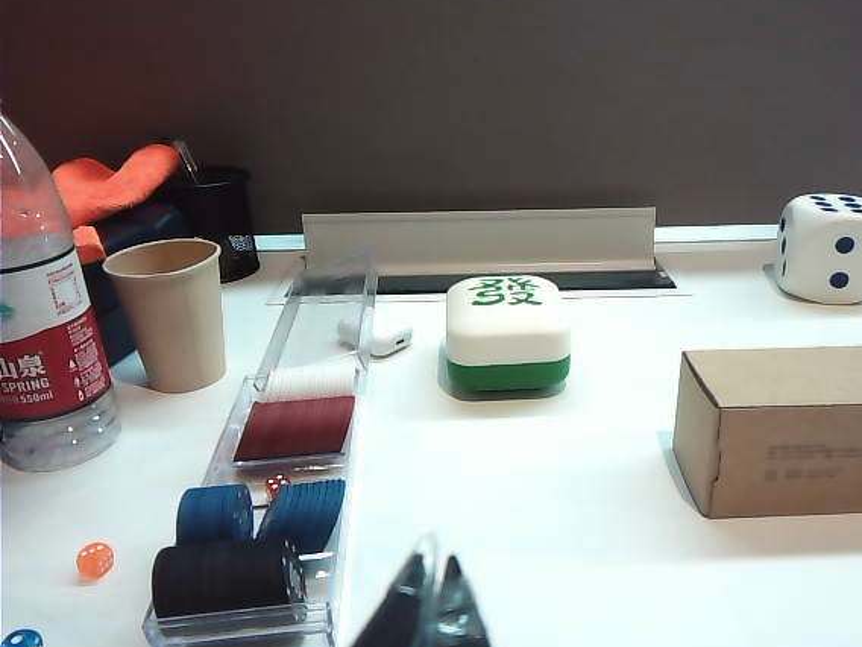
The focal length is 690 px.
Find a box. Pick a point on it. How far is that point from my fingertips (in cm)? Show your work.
Where the fingertips would meet: at (431, 583), depth ≈ 9.5 cm
Box: at (852, 427), depth ≈ 34.2 cm
Ahead = object depth − fingertip depth = 34.2 − 9.5 = 24.7 cm
Right of the fingertips ≈ 18.4 cm
Down from the fingertips ≈ 2.2 cm
Straight-line distance = √(ahead² + right² + down²) = √(24.7² + 18.4² + 2.2²) = 30.9 cm
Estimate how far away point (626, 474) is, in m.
0.394
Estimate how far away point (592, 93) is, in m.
0.690
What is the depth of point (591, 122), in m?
0.702
